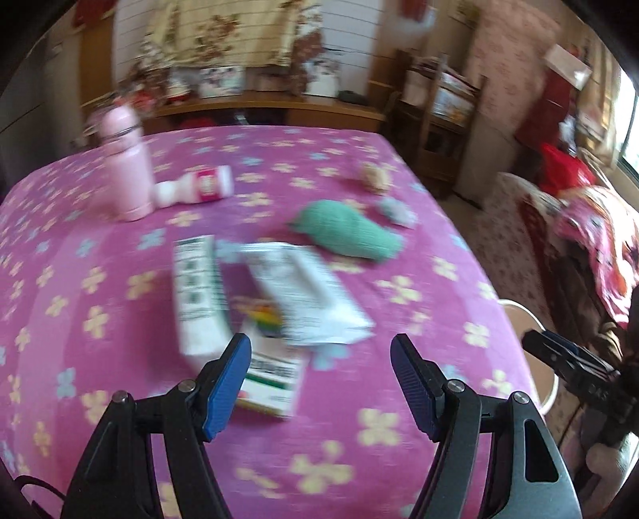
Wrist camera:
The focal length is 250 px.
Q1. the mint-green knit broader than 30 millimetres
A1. yes

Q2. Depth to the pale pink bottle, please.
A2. 222 millimetres

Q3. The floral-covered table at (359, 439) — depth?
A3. 165 millimetres

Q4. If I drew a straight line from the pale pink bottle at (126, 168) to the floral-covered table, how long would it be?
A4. 398 millimetres

